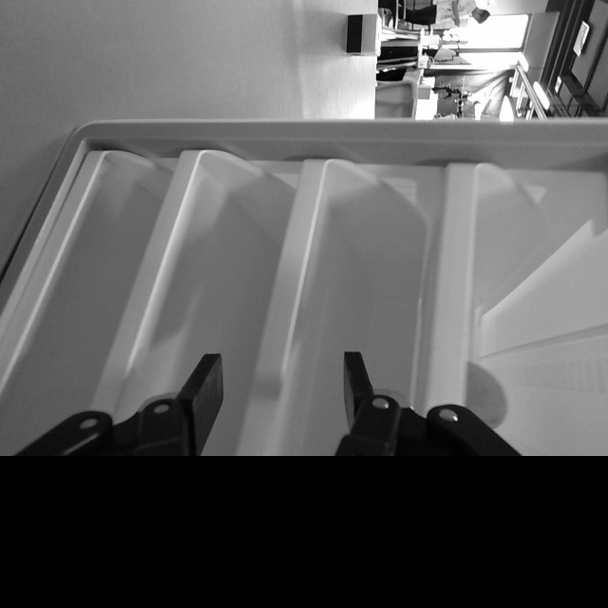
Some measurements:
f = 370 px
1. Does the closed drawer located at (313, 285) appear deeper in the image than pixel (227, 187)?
no
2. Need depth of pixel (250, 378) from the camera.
0.195 m
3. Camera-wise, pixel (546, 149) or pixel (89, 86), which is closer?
pixel (546, 149)
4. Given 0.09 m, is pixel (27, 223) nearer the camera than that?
no
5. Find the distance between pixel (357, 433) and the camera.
0.094 m
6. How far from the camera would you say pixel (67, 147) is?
0.216 m
